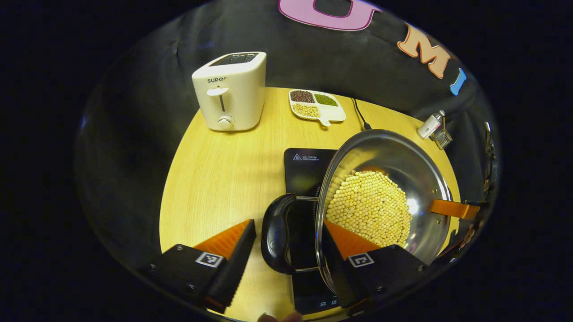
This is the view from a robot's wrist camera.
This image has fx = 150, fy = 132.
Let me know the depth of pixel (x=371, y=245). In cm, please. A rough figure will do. Approx. 8 centimetres
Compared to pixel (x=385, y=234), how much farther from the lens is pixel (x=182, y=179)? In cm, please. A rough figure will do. Approx. 7 centimetres
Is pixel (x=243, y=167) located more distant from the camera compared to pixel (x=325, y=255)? Yes
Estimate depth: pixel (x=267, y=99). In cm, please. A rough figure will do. Approx. 36 centimetres
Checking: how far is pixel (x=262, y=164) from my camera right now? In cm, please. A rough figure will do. Approx. 26 centimetres
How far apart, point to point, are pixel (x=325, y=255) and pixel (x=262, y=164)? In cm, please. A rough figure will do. Approx. 20 centimetres
